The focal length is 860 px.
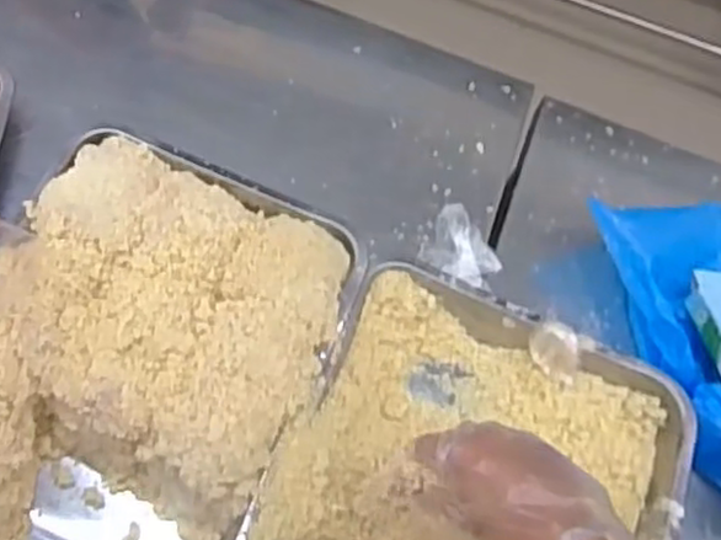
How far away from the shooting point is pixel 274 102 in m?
0.850

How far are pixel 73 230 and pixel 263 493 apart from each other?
0.822 ft

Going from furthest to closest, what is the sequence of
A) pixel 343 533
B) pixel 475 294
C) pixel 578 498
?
pixel 475 294 > pixel 343 533 > pixel 578 498

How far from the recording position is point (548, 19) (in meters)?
2.445

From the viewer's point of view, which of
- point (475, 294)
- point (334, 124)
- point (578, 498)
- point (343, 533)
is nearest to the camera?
point (578, 498)

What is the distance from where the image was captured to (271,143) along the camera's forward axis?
82.3 cm

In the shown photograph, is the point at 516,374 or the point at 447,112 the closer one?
the point at 516,374

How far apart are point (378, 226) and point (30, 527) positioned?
1.296ft

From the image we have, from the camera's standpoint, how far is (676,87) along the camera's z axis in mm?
2403

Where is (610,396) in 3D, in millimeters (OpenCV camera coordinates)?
(199, 100, 765)

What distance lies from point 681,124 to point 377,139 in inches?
70.28

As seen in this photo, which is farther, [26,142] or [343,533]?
[26,142]

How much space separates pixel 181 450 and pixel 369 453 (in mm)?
150

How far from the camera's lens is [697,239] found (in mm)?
841

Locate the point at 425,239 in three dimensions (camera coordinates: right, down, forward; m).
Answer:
(0.056, -0.030, 0.815)

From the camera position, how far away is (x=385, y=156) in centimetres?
85.8

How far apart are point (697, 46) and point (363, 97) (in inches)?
68.29

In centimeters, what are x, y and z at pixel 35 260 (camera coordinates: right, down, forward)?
(-25.6, -0.7, 64.7)

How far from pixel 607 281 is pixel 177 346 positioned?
40.8cm

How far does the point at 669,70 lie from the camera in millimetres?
2397

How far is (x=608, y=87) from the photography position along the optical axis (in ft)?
8.110

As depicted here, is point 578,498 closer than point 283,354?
Yes

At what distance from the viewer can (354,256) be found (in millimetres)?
735
